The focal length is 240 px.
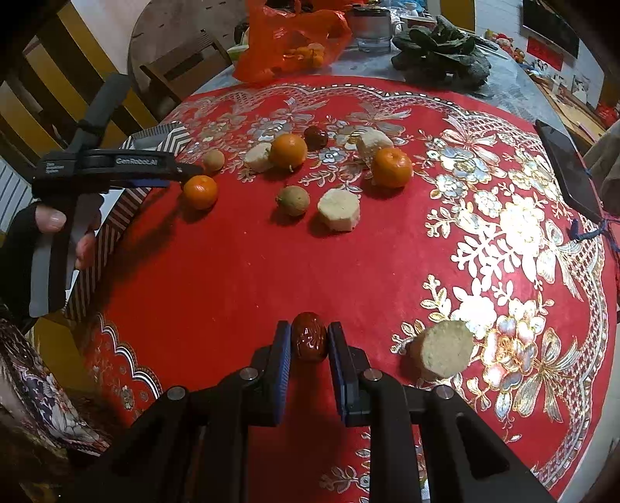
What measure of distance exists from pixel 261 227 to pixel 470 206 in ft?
0.58

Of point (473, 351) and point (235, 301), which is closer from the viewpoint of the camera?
point (473, 351)

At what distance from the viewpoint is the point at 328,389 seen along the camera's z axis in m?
0.13

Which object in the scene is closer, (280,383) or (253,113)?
(280,383)

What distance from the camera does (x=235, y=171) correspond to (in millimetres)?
233

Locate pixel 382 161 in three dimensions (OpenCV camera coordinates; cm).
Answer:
(5.8, -7.9, 16.0)

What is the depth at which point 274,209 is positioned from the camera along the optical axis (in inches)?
7.78

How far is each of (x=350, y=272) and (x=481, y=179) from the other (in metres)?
0.15

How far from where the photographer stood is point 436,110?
0.21 metres

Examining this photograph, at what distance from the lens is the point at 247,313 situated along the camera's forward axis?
166 mm

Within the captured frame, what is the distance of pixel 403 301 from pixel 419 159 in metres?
0.14

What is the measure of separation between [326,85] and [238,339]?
1.151ft

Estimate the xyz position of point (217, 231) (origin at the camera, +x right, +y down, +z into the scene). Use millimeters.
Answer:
(-80, -32, 204)

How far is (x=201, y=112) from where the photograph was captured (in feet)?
1.14

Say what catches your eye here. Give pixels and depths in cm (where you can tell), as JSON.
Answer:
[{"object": "glass jar", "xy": [372, 28]}, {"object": "dark red date", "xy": [309, 336], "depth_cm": 11.2}, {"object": "black phone", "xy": [567, 170]}, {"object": "orange plastic bag", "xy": [291, 42]}]

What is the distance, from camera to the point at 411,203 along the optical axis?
16.9cm

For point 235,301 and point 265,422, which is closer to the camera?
point 265,422

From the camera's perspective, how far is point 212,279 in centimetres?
18.6
